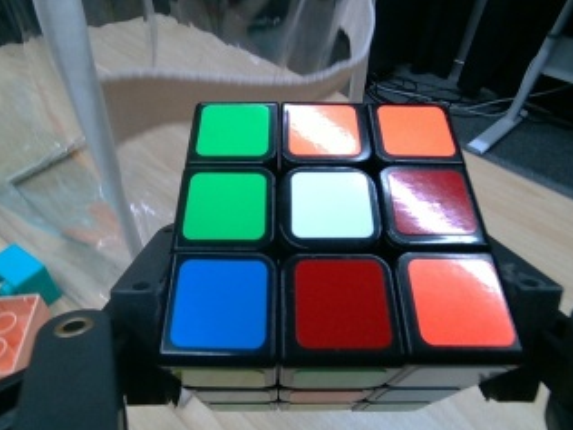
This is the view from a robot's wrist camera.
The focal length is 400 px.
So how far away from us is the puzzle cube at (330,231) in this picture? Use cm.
7.3 cm
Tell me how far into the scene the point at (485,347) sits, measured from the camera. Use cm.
6.2 cm
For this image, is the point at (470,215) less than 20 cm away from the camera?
Yes
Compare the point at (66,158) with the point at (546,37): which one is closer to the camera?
The point at (66,158)
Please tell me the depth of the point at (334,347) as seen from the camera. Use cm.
6.2 cm
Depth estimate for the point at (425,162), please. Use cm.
8.2 cm
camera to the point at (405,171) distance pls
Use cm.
8.0 cm
